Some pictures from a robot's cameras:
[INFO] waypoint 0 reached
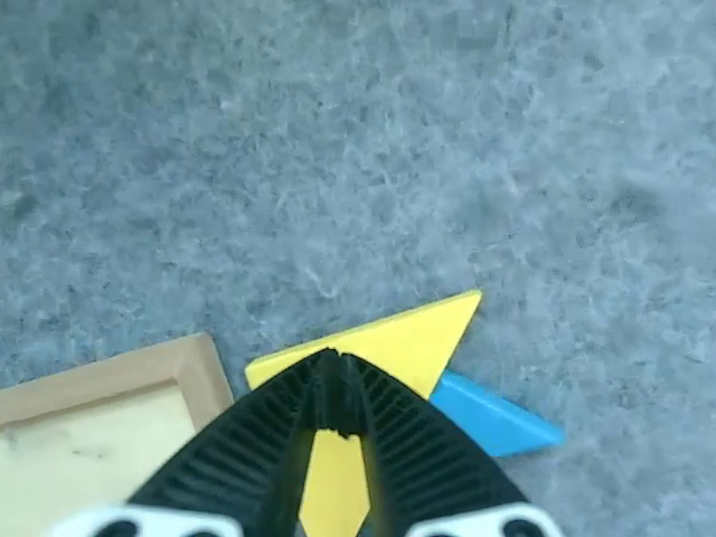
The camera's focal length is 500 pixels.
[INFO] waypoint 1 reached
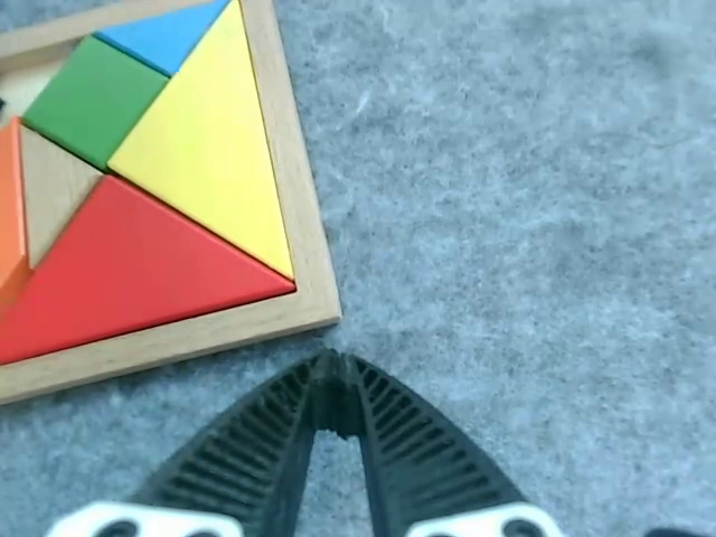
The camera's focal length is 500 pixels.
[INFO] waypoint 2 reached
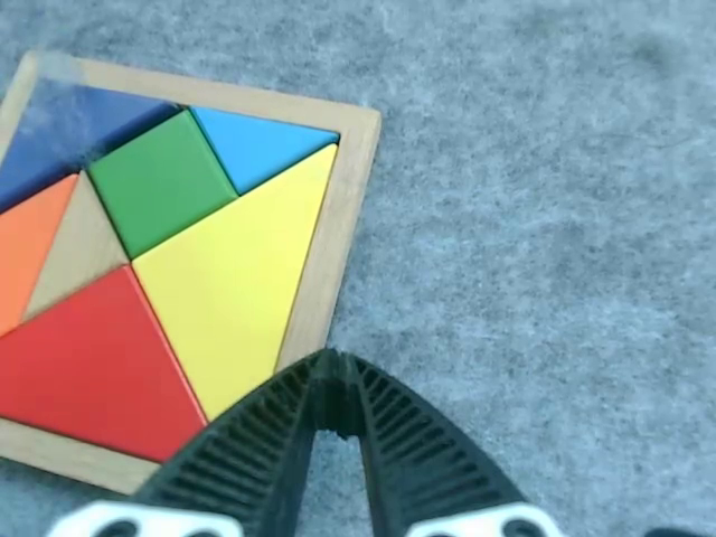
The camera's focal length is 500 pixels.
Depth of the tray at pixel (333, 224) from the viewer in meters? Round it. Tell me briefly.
Maybe 0.14 m.
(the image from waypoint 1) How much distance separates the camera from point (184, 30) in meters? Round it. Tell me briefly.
I'd estimate 0.16 m.
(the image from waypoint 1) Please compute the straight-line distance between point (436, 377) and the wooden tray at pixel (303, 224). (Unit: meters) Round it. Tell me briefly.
0.06 m or so.
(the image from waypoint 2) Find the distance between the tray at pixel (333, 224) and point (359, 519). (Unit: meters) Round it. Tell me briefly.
That's roughly 0.08 m.
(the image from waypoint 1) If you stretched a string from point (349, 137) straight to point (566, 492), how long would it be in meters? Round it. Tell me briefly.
Best guess: 0.12 m.
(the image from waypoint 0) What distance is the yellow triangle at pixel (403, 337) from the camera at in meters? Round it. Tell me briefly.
0.13 m or so.
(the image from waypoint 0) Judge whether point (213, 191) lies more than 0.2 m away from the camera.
Nope
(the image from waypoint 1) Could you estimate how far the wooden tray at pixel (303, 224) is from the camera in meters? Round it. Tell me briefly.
It's roughly 0.14 m from the lens.
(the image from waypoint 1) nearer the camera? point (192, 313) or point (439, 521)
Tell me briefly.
Point (439, 521), by the look of it.
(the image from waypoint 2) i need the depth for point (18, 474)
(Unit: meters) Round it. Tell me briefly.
Around 0.14 m.
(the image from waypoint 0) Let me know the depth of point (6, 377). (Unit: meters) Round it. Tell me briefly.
Point (6, 377) sits about 0.17 m away.
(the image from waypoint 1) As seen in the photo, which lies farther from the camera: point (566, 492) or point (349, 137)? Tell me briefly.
Point (349, 137) is more distant.
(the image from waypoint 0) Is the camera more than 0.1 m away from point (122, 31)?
Yep
